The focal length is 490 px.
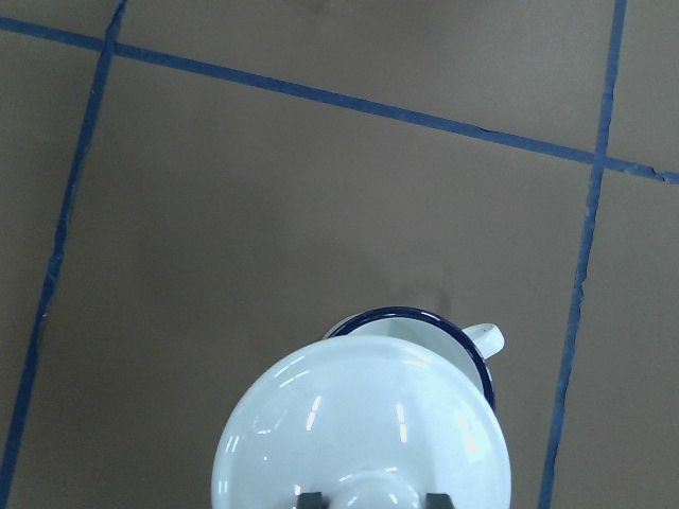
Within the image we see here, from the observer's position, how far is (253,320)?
0.372 m

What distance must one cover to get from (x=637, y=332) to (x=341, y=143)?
282 mm

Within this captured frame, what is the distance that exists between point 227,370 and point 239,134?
18.1 cm

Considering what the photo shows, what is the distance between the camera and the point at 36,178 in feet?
1.208

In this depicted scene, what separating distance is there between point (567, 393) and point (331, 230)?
0.226 m

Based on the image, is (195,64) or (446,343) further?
(195,64)

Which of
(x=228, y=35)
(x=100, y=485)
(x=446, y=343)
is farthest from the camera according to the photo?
(x=228, y=35)

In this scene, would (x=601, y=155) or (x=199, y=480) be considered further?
(x=601, y=155)

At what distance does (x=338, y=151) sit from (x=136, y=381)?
231mm

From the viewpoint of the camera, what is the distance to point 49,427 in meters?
0.356

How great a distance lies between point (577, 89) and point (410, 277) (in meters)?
0.209

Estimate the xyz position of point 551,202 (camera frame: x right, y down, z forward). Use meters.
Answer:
(0.170, -0.044, 0.396)

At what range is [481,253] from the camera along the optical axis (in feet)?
1.276

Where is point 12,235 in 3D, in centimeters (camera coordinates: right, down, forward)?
(-24.3, -1.5, 36.4)

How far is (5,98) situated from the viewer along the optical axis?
37.1 cm

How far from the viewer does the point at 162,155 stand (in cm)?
37.6

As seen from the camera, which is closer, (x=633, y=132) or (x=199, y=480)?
(x=199, y=480)

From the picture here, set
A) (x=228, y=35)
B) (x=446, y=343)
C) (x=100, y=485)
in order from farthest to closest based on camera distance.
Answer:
(x=228, y=35) → (x=100, y=485) → (x=446, y=343)

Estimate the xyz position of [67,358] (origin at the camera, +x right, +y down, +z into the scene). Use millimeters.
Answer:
(-199, 75, 360)

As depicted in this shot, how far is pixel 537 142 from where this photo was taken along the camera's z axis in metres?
0.398

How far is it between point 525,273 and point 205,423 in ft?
0.893

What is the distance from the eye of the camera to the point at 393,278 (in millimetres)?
383

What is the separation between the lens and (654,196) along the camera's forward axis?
0.403 m
